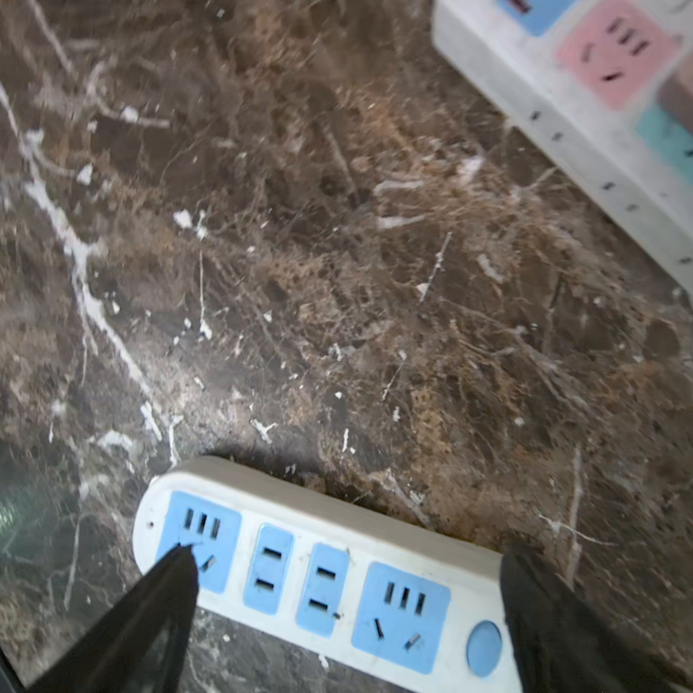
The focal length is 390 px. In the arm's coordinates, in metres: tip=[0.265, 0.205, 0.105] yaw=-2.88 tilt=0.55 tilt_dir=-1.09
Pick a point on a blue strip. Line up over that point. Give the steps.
Blue strip: at (337, 585)
Going straight down, the gripper lands at: (369, 468)
Offset right in the image ≈ -0.011 m
Offset up in the image ≈ -0.038 m
Image right, in the arm's axes = (cos(yaw), sin(yaw)) = (cos(-2.88), sin(-2.88)) = (-0.966, -0.259)
Image up, in the arm's axes = (-sin(yaw), cos(yaw)) = (0.259, -0.966)
Move = offset right · image right + offset up · image up = -0.011 · (-0.966, -0.259) + (-0.038) · (0.259, -0.966) = (0.001, 0.040) m
New position = tip + move = (0.265, 0.205) + (0.001, 0.040) = (0.266, 0.245) m
Length of the move = √(0.001² + 0.040²) = 0.040 m
Already lined up (within 0.02 m)? 0.040 ≥ 0.02, so no
